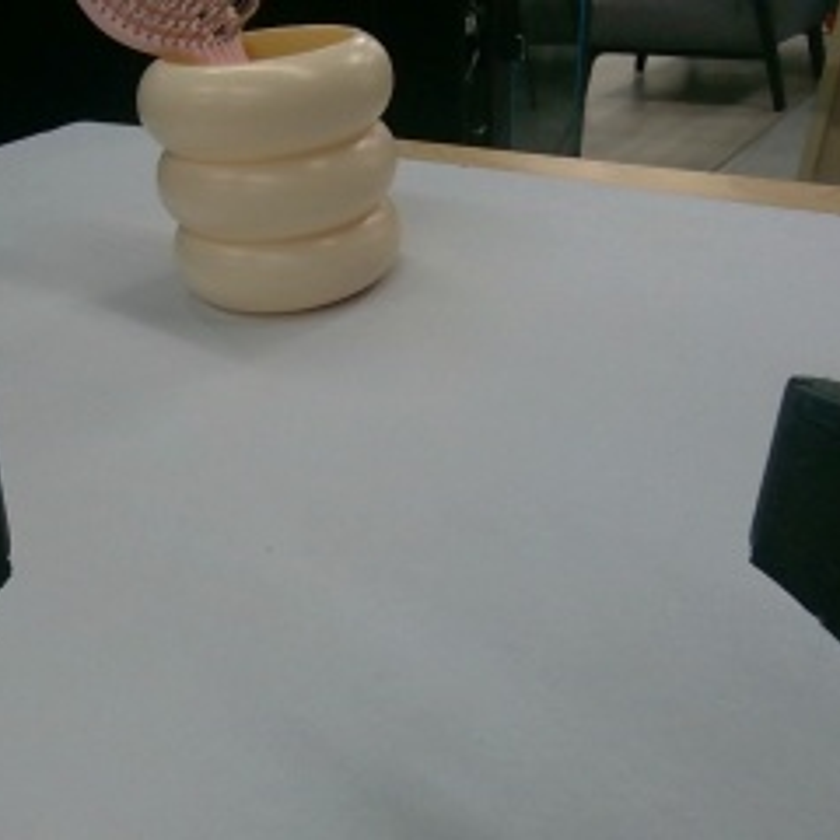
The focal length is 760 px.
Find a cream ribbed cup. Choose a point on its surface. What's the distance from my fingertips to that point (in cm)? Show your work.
Where the fingertips would meet: at (384, 464), depth ≈ 11.2 cm
Cream ribbed cup: at (267, 127), depth ≈ 27.6 cm
Ahead = object depth - fingertip depth = 27.6 - 11.2 = 16.4 cm
Right of the fingertips ≈ -2.9 cm
Down from the fingertips ≈ -11.3 cm
Straight-line distance = √(ahead² + right² + down²) = √(16.4² + (-2.9)² + (-11.3)²) = 20.1 cm
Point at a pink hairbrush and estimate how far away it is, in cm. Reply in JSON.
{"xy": [159, 36], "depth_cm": 30.0}
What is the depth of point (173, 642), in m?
0.18
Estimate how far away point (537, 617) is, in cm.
17.9
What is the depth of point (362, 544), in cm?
20.6
